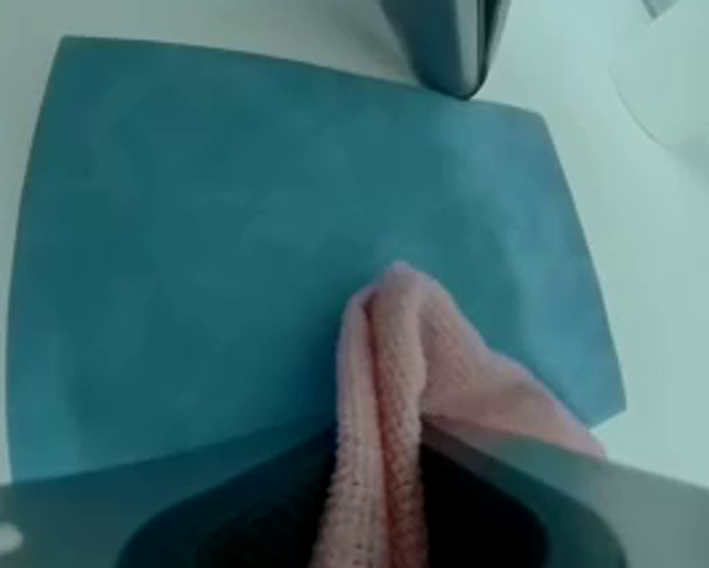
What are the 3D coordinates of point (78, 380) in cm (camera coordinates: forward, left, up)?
(9.4, 7.1, -2.6)

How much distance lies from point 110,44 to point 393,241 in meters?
0.120

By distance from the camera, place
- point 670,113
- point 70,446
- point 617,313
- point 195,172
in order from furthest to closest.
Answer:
point 670,113 > point 617,313 > point 195,172 > point 70,446

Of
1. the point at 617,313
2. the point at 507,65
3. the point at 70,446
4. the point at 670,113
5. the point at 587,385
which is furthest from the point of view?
the point at 670,113

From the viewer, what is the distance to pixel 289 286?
0.119 m

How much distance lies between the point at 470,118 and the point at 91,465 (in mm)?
186

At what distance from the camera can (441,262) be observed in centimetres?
14.0

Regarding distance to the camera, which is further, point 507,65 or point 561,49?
point 561,49

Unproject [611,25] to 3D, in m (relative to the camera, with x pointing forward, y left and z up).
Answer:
(0.304, -0.256, 0.251)

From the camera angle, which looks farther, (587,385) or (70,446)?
(587,385)

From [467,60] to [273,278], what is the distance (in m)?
0.119

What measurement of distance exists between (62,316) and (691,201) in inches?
15.51

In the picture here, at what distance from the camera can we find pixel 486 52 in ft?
0.505

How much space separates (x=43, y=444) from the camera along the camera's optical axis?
87 millimetres

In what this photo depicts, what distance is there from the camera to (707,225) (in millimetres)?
263

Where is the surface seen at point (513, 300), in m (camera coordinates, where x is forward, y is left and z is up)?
(0.148, -0.060, -0.007)

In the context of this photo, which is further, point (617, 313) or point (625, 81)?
point (625, 81)

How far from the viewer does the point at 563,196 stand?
178 millimetres

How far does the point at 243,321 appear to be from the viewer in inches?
4.40

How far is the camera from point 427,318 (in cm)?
12.2

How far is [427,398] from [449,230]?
63mm

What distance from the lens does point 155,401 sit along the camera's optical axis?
100mm

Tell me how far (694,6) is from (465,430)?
0.327 metres
